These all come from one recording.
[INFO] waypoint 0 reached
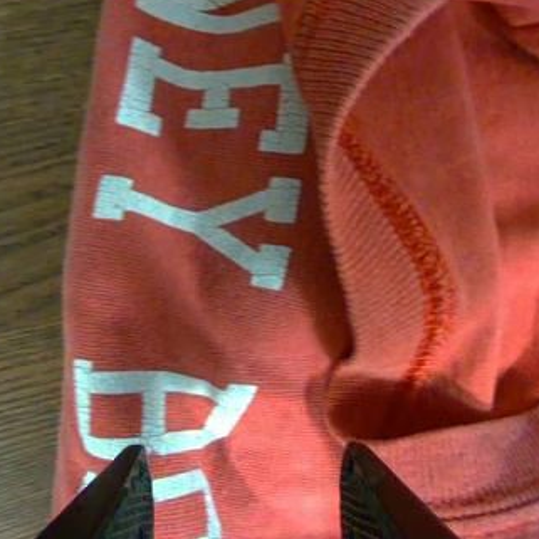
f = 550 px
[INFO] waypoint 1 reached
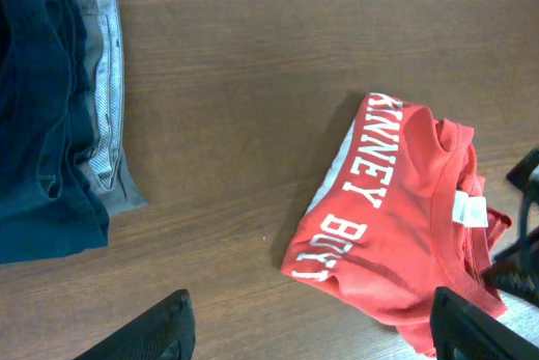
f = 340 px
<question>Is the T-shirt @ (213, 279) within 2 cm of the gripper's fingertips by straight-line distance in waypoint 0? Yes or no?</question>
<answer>no</answer>
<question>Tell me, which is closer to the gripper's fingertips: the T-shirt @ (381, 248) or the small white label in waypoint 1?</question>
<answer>the T-shirt</answer>
